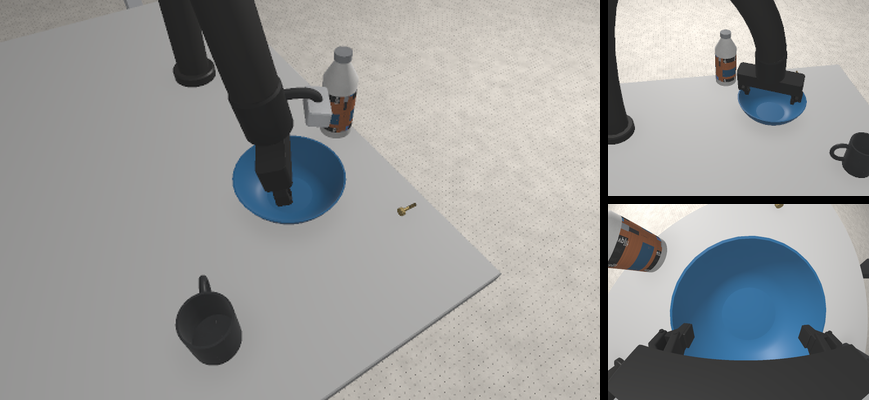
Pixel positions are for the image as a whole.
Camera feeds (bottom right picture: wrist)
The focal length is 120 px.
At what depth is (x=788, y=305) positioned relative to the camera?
5.93 inches

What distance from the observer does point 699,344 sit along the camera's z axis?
138mm

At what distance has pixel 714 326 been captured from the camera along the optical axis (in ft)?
0.517

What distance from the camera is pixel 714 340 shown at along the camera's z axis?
15.3 cm

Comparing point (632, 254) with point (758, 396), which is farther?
point (632, 254)

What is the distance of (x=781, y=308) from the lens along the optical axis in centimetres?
15.7

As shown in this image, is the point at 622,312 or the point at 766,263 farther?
the point at 622,312

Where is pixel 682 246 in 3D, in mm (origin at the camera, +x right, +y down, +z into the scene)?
(-86, -85, 150)

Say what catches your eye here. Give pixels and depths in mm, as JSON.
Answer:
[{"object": "bowl", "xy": [748, 300], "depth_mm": 157}, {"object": "bottle", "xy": [633, 246], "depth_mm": 80}]

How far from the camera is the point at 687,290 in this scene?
0.120 m

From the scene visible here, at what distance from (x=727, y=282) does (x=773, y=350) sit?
11.5cm

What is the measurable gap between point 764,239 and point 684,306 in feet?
0.368

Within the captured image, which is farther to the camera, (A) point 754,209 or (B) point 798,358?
(A) point 754,209

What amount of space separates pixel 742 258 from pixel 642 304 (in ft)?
0.630

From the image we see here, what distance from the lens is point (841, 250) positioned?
14.9 cm

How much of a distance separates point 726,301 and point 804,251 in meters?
0.145

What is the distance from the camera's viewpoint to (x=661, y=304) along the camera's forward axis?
0.528 feet

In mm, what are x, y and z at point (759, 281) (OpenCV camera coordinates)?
(29, -27, 152)
